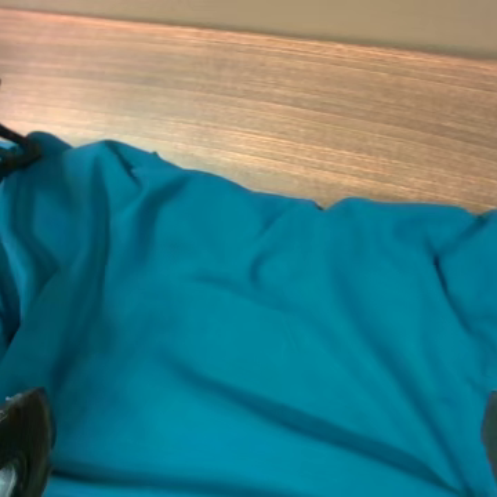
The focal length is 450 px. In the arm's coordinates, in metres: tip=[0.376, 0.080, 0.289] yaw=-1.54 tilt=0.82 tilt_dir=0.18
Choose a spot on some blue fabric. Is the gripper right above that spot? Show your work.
Blue fabric: at (268, 340)
Spot straight below the gripper: (335, 424)
Offset right in the image ≈ -0.057 m
Offset up in the image ≈ 0.070 m
Image right, in the arm's axes = (cos(yaw), sin(yaw)) = (cos(-1.54), sin(-1.54)) = (0.031, -1.000)
Image up, in the arm's axes = (-sin(yaw), cos(yaw)) = (1.000, 0.031)
Move = offset right * image right + offset up * image up = -0.057 * (0.031, -1.000) + 0.070 * (1.000, 0.031) = (0.068, 0.059) m
Target = tip + move = (0.376, 0.080) + (0.068, 0.059) = (0.444, 0.139) m
Distance to move = sqrt(0.068^2 + 0.059^2) = 0.090 m
Lined up (within 0.02 m)? 0.090 >= 0.02, so no
